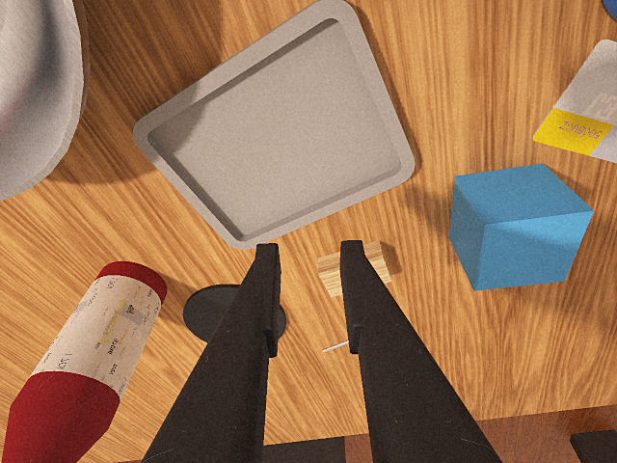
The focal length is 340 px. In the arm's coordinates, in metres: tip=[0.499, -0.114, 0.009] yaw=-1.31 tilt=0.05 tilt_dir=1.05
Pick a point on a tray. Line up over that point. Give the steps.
Tray: at (281, 130)
Spot straight below the gripper: (311, 134)
Offset right in the image ≈ -0.017 m
Offset up in the image ≈ 0.002 m
Image right, in the arm's axes = (cos(yaw), sin(yaw)) = (cos(-1.31), sin(-1.31)) = (0.258, -0.966)
Image up, in the arm's axes = (-sin(yaw), cos(yaw)) = (0.966, 0.258)
Move = offset right × image right + offset up × image up = -0.017 × (0.258, -0.966) + 0.002 × (0.966, 0.258) = (-0.002, 0.017) m
Target = tip + move = (0.499, -0.114) + (-0.002, 0.017) = (0.497, -0.097) m
Distance to move = √((-0.002)² + 0.017²) = 0.017 m
Lined up already (within 0.02 m)? 0.017 < 0.02, so yes
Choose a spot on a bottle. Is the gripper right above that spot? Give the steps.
Bottle: at (85, 368)
Spot straight below the gripper: (311, 134)
Offset right in the image ≈ -0.133 m
Offset up in the image ≈ -0.104 m
Image right, in the arm's axes = (cos(yaw), sin(yaw)) = (cos(-1.31), sin(-1.31)) = (0.258, -0.966)
Image up, in the arm's axes = (-sin(yaw), cos(yaw)) = (0.966, 0.258)
Move = offset right × image right + offset up × image up = -0.133 × (0.258, -0.966) + (-0.104) × (0.966, 0.258) = (-0.135, 0.102) m
Target = tip + move = (0.499, -0.114) + (-0.135, 0.102) = (0.364, -0.012) m
Distance to move = √((-0.135)² + 0.102²) = 0.169 m
Lined up (within 0.02 m)? 0.169 ≥ 0.02, so no
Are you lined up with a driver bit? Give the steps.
Driver bit: at (335, 346)
Spot straight below the gripper: (311, 134)
Offset right in the image ≈ 0.019 m
Offset up in the image ≈ -0.214 m
Image right, in the arm's axes = (cos(yaw), sin(yaw)) = (cos(-1.31), sin(-1.31)) = (0.258, -0.966)
Image up, in the arm's axes = (-sin(yaw), cos(yaw)) = (0.966, 0.258)
Move = offset right × image right + offset up × image up = 0.019 × (0.258, -0.966) + (-0.214) × (0.966, 0.258) = (-0.202, -0.074) m
Target = tip + move = (0.499, -0.114) + (-0.202, -0.074) = (0.297, -0.188) m
Distance to move = √((-0.202)² + (-0.074)²) = 0.215 m
Lined up (within 0.02 m)? 0.215 ≥ 0.02, so no
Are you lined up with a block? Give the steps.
Block: at (333, 273)
Spot straight below the gripper: (311, 134)
Offset right in the image ≈ 0.013 m
Offset up in the image ≈ -0.098 m
Image right, in the arm's axes = (cos(yaw), sin(yaw)) = (cos(-1.31), sin(-1.31)) = (0.258, -0.966)
Image up, in the arm's axes = (-sin(yaw), cos(yaw)) = (0.966, 0.258)
Move = offset right × image right + offset up × image up = 0.013 × (0.258, -0.966) + (-0.098) × (0.966, 0.258) = (-0.091, -0.038) m
Target = tip + move = (0.499, -0.114) + (-0.091, -0.038) = (0.408, -0.152) m
Distance to move = √((-0.091)² + (-0.038)²) = 0.099 m
Lined up (within 0.02 m)? 0.099 ≥ 0.02, so no
